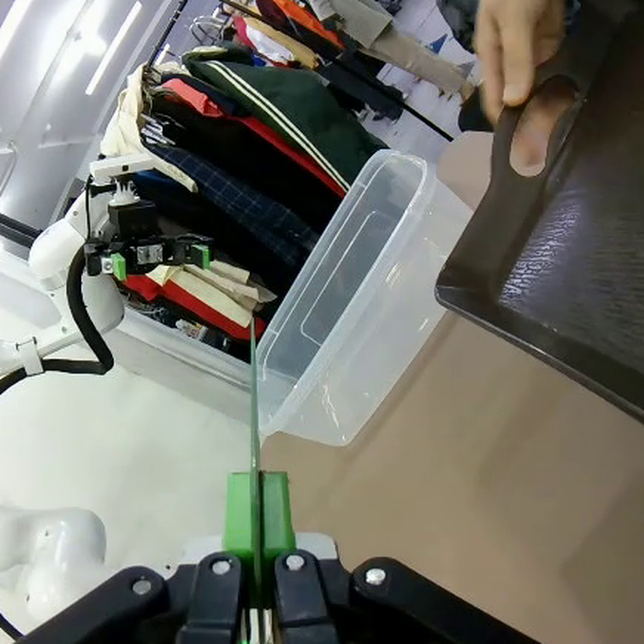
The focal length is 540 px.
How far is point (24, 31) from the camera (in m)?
2.712
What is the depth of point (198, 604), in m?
0.094
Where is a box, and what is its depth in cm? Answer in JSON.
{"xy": [353, 300], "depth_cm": 48.1}
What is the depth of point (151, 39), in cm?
506.8
